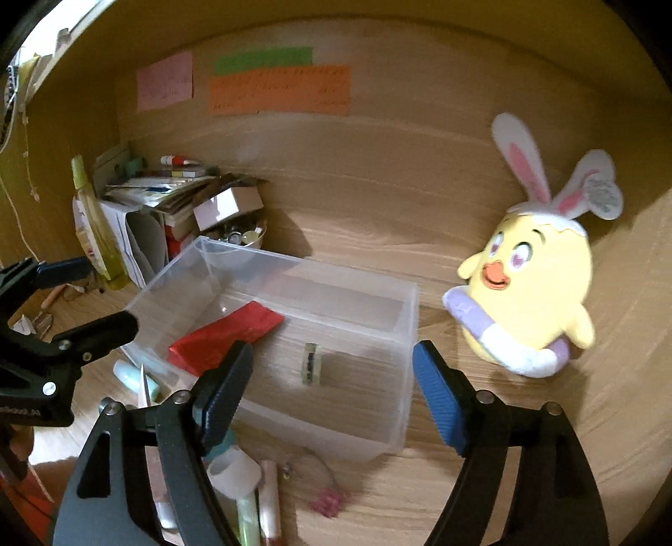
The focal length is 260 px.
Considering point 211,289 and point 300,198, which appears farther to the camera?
point 300,198

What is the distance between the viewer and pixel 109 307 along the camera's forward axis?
28.4 cm

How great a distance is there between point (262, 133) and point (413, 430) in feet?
1.27

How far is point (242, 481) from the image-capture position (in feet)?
0.44

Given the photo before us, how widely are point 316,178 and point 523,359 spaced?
1.033 ft

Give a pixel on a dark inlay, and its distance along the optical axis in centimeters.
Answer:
(312, 363), 23.1 centimeters

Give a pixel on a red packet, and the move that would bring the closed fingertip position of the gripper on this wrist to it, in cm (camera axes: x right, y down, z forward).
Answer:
(227,336), offset (-10.9, 2.2, 12.2)

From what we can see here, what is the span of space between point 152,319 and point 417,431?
283 mm

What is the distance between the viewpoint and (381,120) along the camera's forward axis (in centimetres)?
25.7

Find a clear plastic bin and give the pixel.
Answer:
(402,336)

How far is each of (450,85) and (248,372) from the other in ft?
1.06

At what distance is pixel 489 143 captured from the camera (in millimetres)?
232

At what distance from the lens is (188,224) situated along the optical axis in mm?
323

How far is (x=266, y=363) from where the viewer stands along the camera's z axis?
25.2 cm

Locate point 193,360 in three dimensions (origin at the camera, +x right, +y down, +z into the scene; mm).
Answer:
(-129, 75, 211)

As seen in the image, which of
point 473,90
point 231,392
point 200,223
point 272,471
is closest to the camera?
point 231,392

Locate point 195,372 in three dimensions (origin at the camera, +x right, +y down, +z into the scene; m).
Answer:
(-0.122, 0.084, 0.201)

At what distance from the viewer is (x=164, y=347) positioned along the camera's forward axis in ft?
0.78

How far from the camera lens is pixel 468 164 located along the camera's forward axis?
0.26m
